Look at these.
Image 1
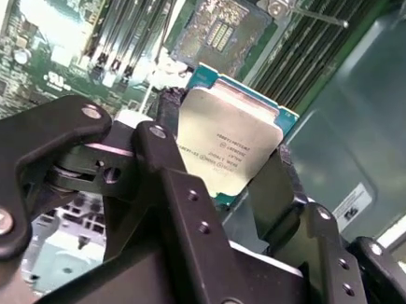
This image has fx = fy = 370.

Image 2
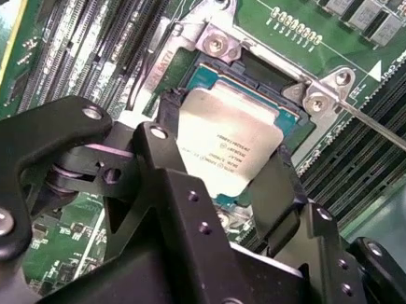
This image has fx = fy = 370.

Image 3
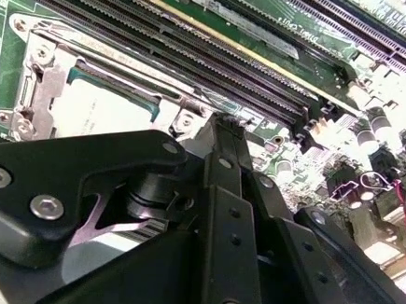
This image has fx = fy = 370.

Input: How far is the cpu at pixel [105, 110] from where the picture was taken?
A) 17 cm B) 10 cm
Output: A
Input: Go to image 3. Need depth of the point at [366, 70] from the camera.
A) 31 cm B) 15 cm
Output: B
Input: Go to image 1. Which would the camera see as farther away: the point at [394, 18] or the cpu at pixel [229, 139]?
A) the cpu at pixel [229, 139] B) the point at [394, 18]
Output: B
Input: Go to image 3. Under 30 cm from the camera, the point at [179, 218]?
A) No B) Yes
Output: B
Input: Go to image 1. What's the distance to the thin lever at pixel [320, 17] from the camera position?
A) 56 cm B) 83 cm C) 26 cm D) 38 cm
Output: C
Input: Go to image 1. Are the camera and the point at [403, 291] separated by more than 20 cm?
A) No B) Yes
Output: A
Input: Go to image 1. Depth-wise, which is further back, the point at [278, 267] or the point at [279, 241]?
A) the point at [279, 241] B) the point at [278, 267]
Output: A
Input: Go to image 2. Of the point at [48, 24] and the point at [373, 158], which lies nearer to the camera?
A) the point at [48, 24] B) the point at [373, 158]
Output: A
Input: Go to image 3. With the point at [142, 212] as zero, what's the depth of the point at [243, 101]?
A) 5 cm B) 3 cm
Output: A
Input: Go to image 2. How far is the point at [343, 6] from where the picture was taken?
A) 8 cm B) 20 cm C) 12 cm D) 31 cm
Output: C
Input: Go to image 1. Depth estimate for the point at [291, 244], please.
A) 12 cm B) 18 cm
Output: A
